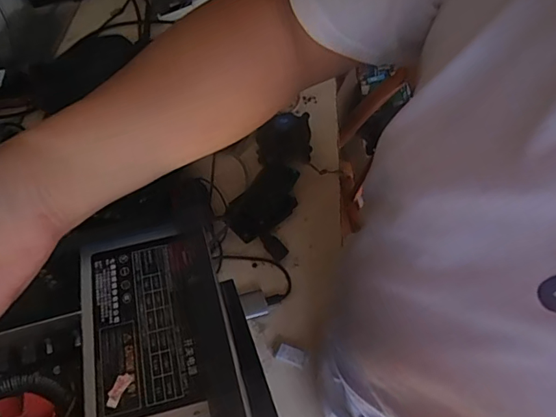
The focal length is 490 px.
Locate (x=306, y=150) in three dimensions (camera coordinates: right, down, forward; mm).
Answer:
(46, -95, 790)

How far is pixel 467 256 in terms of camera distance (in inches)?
10.51

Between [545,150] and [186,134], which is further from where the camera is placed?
[186,134]

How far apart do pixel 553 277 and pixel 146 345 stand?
22.8 centimetres

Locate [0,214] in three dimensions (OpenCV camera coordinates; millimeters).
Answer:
(-132, 3, 227)

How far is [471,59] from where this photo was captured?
251mm

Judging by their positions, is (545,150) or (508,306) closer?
(545,150)

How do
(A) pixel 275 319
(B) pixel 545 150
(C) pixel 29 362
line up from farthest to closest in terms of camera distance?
(A) pixel 275 319 → (C) pixel 29 362 → (B) pixel 545 150

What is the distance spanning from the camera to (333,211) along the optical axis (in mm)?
758

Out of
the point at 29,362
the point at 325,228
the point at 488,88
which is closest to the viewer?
the point at 488,88

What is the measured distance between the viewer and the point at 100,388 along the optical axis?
0.29 m

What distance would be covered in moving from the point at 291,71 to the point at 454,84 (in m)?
0.13

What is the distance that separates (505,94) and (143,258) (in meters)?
0.24

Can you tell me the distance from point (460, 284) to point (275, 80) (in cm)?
18.3

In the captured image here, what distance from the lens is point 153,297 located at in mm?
320

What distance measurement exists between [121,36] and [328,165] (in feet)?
1.78

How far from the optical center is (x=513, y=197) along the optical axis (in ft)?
0.77

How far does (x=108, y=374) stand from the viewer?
0.29 meters

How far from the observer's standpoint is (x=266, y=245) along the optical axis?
72.3cm

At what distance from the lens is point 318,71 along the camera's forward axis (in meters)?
0.37

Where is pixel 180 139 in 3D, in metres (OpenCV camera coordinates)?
(-0.063, -0.045, 0.313)

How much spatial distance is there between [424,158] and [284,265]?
44.2cm

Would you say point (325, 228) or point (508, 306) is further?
point (325, 228)
